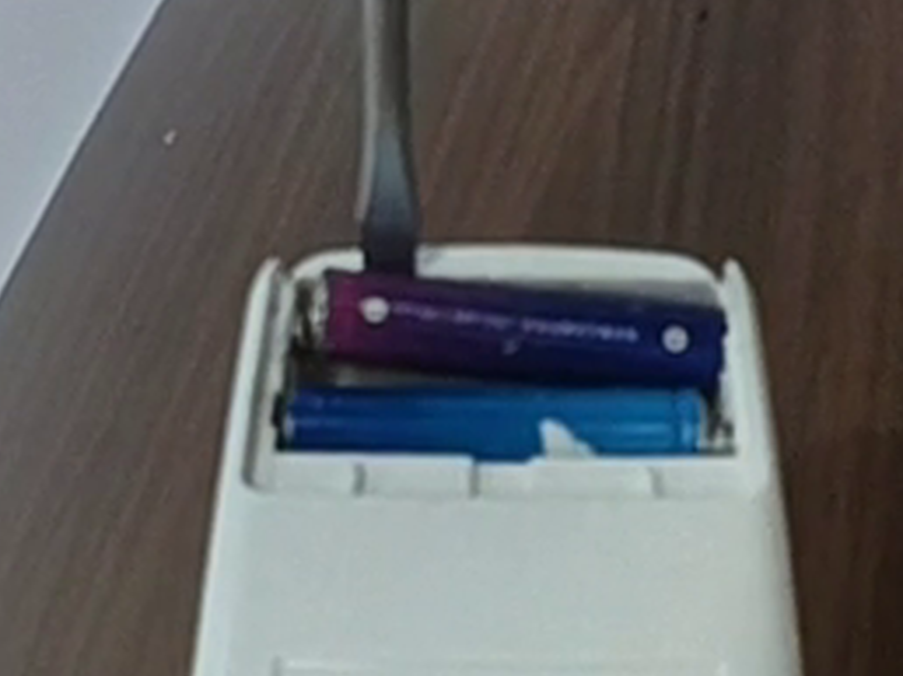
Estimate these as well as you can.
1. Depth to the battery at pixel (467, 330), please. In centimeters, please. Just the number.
11.8
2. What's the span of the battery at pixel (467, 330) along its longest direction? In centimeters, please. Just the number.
4.3
